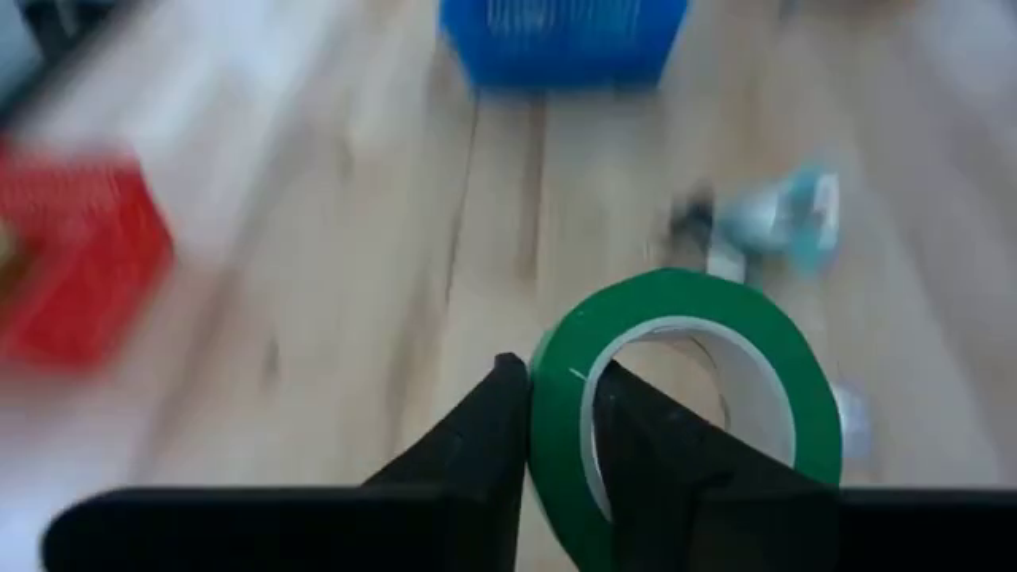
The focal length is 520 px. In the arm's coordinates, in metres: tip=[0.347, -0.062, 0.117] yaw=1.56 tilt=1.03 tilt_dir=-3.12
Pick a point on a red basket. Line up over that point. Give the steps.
Red basket: pixel (80, 213)
Where the gripper would land: (560, 379)
Gap right in the image ≈ -0.260 m
Gap up in the image ≈ 0.159 m
Image right, in the arm's axes = (cos(yaw), sin(yaw)) = (cos(1.56), sin(1.56)) = (0.011, 1.000)
Image up, in the arm's axes = (-sin(yaw), cos(yaw)) = (-1.000, 0.011)
Move = gap right · image right + gap up · image up = -0.260 · (0.011, 1.000) + 0.159 · (-1.000, 0.011) = (-0.162, -0.258) m
Target = tip + move = (0.347, -0.062) + (-0.162, -0.258) = (0.185, -0.320) m
Distance to move = √((-0.162)² + (-0.258)²) = 0.305 m
Lined up to begin with (within 0.02 m)? 0.305 ≥ 0.02, so no
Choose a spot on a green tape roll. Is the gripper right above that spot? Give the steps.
Green tape roll: pixel (672, 302)
Where the gripper would land: (560, 379)
Gap right in the image ≈ 0.023 m
Gap up in the image ≈ 0.007 m
Image right, in the arm's axes = (cos(yaw), sin(yaw)) = (cos(1.56), sin(1.56)) = (0.011, 1.000)
Image up, in the arm's axes = (-sin(yaw), cos(yaw)) = (-1.000, 0.011)
Move = gap right · image right + gap up · image up = 0.023 · (0.011, 1.000) + 0.007 · (-1.000, 0.011) = (-0.007, 0.023) m
Target = tip + move = (0.347, -0.062) + (-0.007, 0.023) = (0.340, -0.039) m
Distance to move = √((-0.007)² + 0.023²) = 0.024 m
Lined up (within 0.02 m)? 0.024 ≥ 0.02, so no
